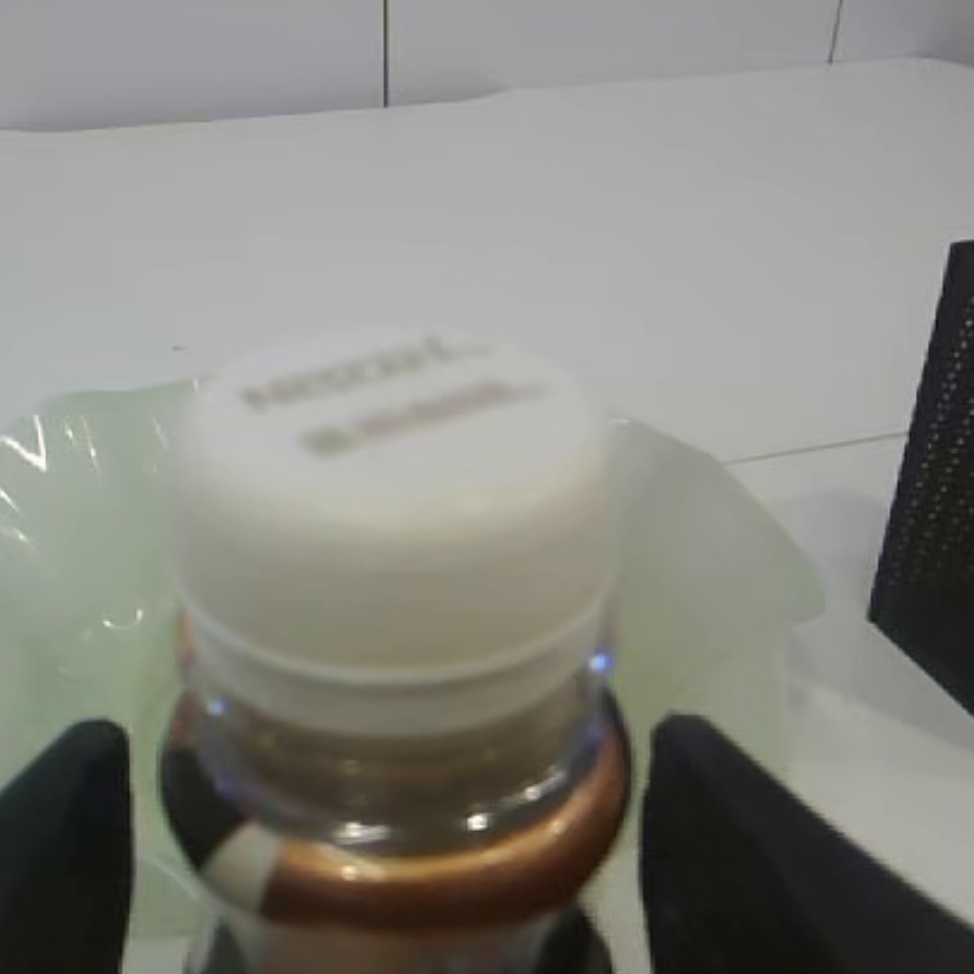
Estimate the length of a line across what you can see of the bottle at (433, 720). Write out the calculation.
Actual span ≈ 3.4 cm
Opposite edges: (175, 716), (621, 723)
Span in pixels = √((621 − 175)² + (723 − 716)²) = 446 px
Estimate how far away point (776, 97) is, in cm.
91.1
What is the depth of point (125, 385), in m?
0.482
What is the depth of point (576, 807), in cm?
8.4
